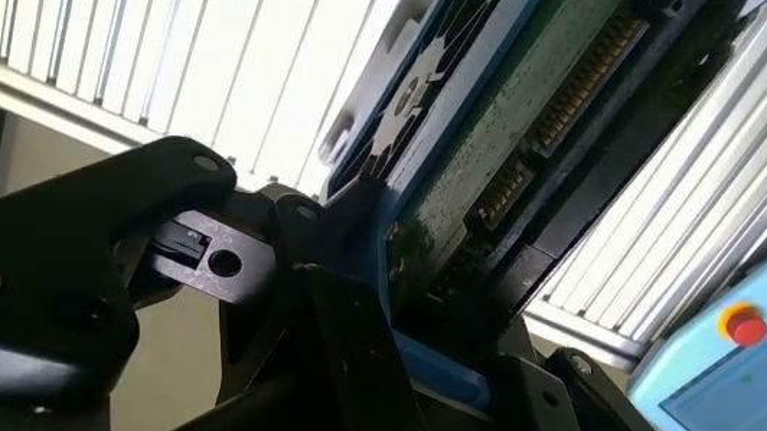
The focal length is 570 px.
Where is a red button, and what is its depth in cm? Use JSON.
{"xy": [748, 327], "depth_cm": 49.1}
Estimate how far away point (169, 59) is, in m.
0.48
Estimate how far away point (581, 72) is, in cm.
10.2
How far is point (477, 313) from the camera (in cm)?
11.5
